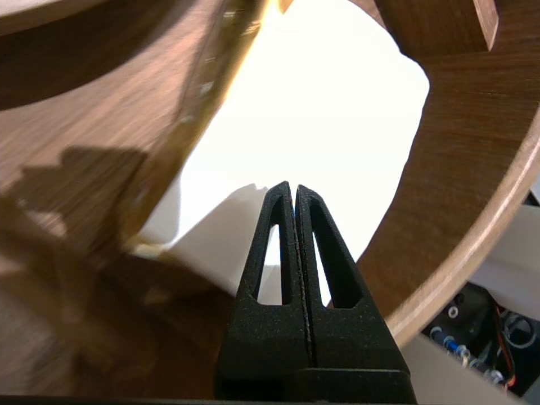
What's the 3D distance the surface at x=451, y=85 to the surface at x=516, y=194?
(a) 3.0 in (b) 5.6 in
(a)
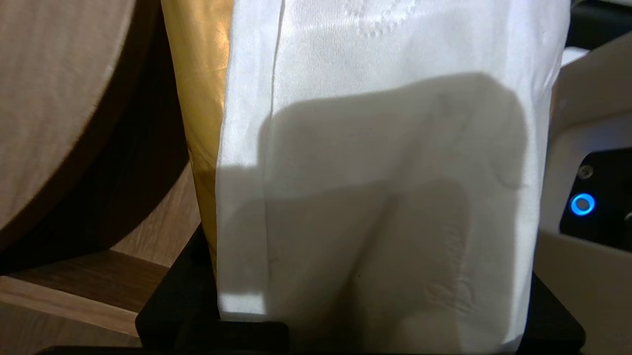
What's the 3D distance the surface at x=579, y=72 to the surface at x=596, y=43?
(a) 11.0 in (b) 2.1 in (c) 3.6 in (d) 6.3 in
(b)
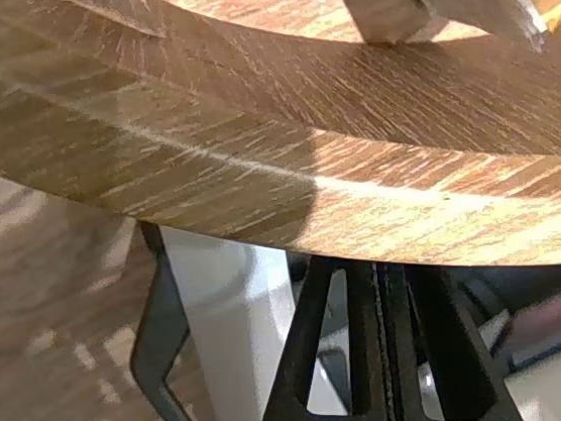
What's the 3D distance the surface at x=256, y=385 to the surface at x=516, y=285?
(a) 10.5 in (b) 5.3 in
(a)
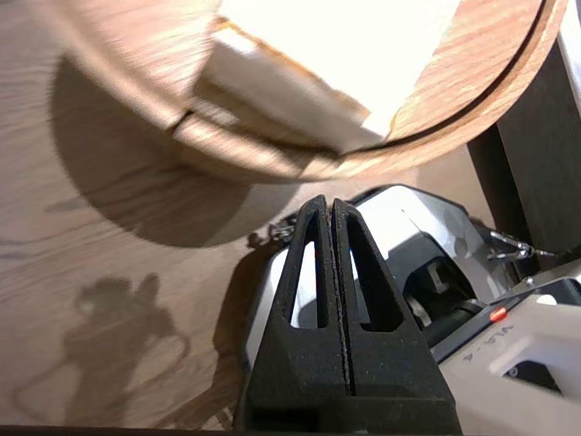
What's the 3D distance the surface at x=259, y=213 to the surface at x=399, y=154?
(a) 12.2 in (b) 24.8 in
(b)
